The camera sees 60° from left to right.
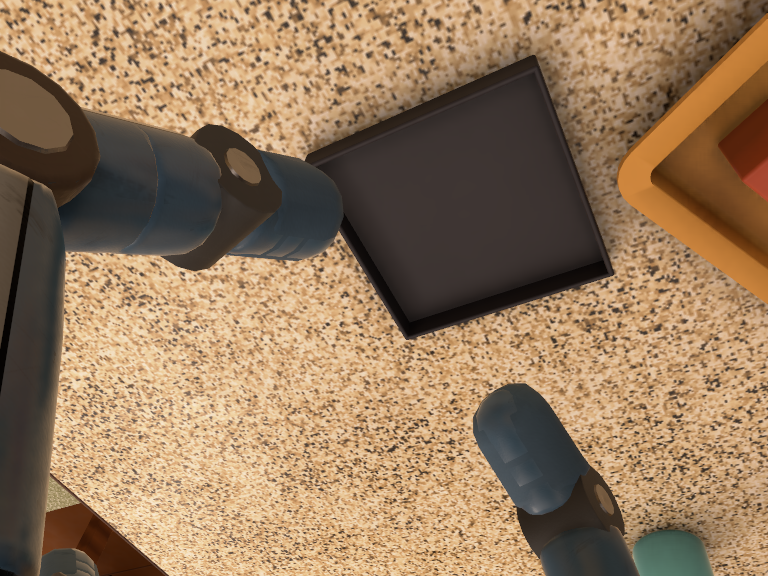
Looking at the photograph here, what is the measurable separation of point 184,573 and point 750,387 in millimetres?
525

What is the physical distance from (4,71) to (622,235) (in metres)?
0.347

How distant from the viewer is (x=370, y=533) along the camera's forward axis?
0.577 meters

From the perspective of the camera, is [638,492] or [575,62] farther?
[638,492]

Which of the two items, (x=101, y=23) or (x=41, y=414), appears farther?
(x=101, y=23)

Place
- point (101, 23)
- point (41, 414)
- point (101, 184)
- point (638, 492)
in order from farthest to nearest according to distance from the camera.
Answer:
point (638, 492) → point (101, 23) → point (101, 184) → point (41, 414)

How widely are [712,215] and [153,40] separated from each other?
0.304 metres

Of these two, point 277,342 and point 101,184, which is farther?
point 277,342

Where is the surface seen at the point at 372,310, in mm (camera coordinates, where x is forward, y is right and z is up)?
(429, -7, -14)

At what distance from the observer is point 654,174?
0.340m

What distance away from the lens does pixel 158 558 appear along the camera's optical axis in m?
0.635

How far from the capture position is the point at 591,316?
41.5 centimetres

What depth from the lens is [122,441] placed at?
1.753ft

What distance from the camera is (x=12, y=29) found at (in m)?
0.341

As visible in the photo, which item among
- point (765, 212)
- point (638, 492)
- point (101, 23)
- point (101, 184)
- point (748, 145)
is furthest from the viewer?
point (638, 492)

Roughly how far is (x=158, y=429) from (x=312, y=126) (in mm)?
290

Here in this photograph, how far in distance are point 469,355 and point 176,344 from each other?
0.202m

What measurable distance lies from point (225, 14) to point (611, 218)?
0.230 metres

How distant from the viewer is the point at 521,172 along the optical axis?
35.7 cm

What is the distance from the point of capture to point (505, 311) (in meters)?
0.419

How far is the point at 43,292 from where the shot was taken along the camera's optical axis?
0.237 feet

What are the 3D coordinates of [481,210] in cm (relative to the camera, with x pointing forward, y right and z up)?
(37.3, 5.4, 4.3)

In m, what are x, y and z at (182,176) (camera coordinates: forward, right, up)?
(0.105, -0.032, 0.017)
